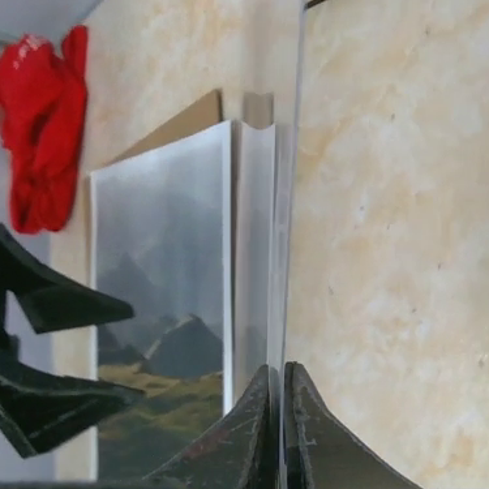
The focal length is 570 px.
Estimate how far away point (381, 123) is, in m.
0.327
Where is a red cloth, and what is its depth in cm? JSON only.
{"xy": [38, 80], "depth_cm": 67.2}
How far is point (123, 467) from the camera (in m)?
0.604
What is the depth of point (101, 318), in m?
0.446
